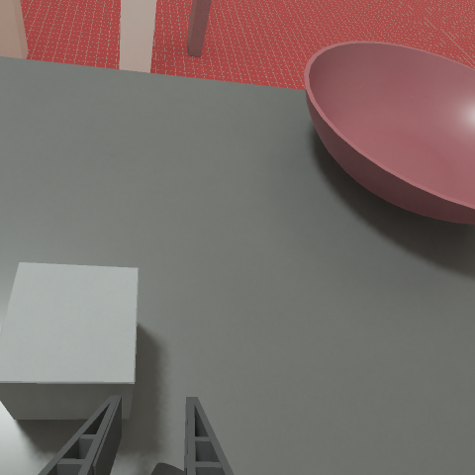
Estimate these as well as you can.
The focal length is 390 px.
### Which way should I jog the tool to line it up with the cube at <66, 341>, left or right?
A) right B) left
B

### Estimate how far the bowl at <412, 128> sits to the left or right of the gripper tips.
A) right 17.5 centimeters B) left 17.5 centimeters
A

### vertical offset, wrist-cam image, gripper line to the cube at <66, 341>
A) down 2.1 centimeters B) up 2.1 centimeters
B

